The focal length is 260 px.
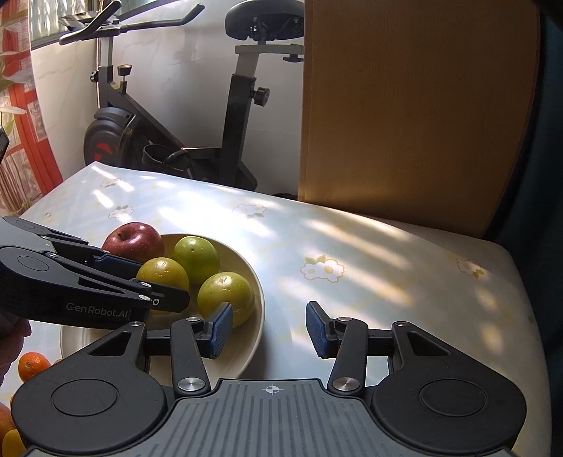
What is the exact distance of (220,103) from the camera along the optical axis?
3.100ft

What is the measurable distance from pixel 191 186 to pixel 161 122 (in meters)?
0.905

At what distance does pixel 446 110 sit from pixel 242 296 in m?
0.315

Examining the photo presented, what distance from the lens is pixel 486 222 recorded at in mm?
303

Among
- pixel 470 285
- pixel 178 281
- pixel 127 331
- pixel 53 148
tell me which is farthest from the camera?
pixel 53 148

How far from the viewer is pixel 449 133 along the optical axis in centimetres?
25.3

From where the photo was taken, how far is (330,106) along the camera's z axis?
296mm

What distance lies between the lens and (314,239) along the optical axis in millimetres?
310

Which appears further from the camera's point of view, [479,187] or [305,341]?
[479,187]

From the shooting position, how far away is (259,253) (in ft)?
0.959

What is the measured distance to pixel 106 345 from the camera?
7.0 centimetres

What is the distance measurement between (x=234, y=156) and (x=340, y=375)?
768 millimetres

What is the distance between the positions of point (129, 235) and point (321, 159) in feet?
0.875

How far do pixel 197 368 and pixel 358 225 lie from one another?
0.995 feet

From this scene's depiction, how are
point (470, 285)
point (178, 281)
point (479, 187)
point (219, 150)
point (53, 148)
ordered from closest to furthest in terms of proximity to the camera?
point (178, 281)
point (470, 285)
point (479, 187)
point (219, 150)
point (53, 148)

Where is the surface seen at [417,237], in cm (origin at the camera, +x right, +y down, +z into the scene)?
(19.6, -1.1, 31.2)

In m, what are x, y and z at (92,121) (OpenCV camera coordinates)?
(-0.916, -0.644, 1.020)

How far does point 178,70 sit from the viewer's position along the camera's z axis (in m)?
0.886

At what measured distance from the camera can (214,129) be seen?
1.026 meters

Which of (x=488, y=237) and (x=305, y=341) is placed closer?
(x=305, y=341)

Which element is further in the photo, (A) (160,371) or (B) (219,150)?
(B) (219,150)

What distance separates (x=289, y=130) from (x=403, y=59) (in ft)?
2.458

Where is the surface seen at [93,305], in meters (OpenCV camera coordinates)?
(-0.081, 0.027, 0.099)
